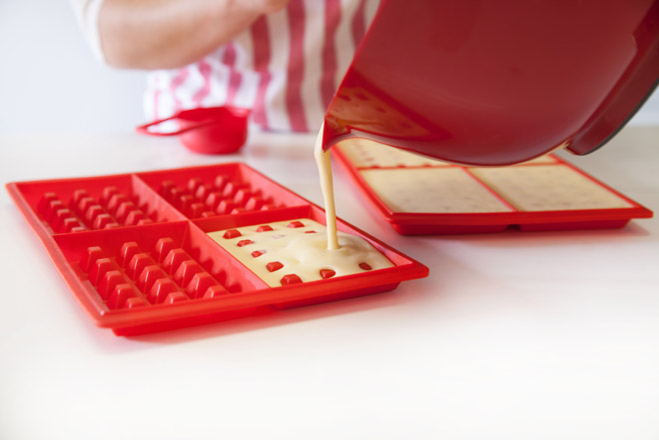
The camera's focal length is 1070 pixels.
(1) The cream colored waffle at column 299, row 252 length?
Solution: Approximately 11 centimeters
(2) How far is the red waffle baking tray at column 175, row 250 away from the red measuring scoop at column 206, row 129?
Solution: Approximately 29 centimeters
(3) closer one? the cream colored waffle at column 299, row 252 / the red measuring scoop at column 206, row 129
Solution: The cream colored waffle
